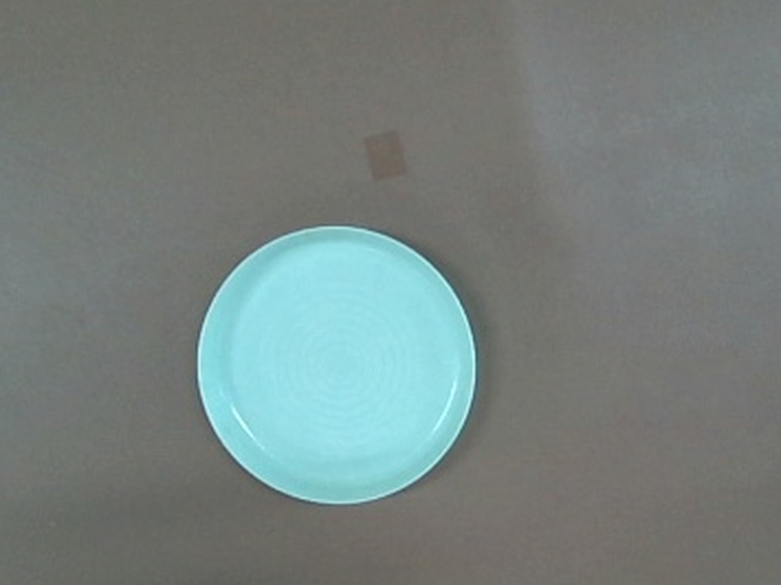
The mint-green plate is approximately 19 centimeters in width.
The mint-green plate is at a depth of 58 centimeters.
